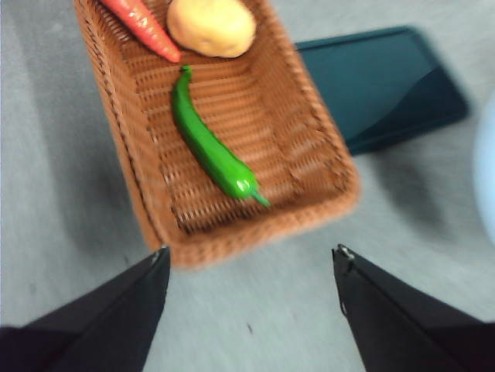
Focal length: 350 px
Operator: how far sideways is the wicker basket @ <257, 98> from the tool tip
Use mm.
Robot: 4 mm to the right
Operator: up/down in my cam frame to face the wicker basket
Robot: up
Operator: Advance the TCP 290 mm along its approach direction: would it remain short of the pepper @ <233, 176>?
Robot: no
Operator: Along the approach direction, how far is the wicker basket past the fingertips (mm)?
Robot: 289 mm
